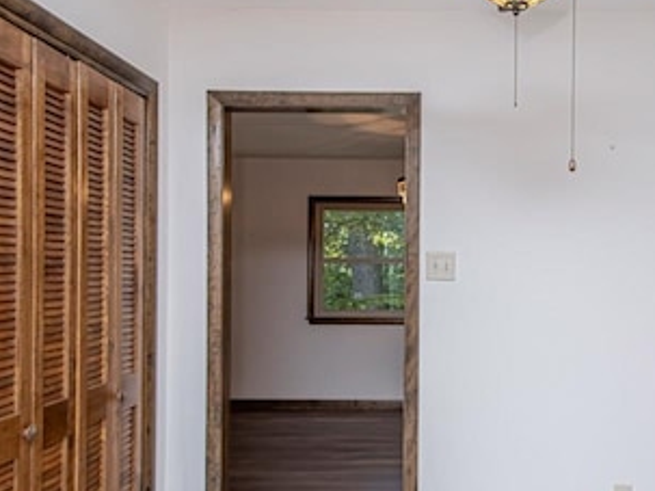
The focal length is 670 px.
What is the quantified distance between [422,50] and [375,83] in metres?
0.24

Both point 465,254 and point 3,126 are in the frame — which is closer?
point 3,126

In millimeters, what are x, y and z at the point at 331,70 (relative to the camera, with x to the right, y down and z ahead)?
(39, -734, 2888)

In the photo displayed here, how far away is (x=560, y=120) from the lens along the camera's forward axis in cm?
272

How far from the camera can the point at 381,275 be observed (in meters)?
6.39

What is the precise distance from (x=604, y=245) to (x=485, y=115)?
0.74 meters

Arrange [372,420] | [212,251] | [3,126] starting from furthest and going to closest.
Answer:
[372,420]
[212,251]
[3,126]

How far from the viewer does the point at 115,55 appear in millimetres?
2546

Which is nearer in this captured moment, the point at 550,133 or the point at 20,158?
the point at 20,158

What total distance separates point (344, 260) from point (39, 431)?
4.46 metres

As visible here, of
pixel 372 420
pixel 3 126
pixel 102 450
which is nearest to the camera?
pixel 3 126

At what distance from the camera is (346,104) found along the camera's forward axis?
114 inches

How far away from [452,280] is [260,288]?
3.93 m

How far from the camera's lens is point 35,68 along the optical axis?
210 centimetres

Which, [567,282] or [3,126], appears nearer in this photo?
[3,126]

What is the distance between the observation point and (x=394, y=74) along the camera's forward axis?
2842 mm

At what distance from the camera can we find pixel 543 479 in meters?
2.69

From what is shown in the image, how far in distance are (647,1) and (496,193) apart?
3.21 feet

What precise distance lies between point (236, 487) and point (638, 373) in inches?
102

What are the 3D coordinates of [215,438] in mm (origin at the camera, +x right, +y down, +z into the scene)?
(-443, 804, 2911)

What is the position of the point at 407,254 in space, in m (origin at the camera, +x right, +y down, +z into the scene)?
(0.35, 0.04, 2.81)

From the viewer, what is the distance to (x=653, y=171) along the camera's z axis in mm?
2644

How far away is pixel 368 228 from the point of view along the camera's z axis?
640 cm
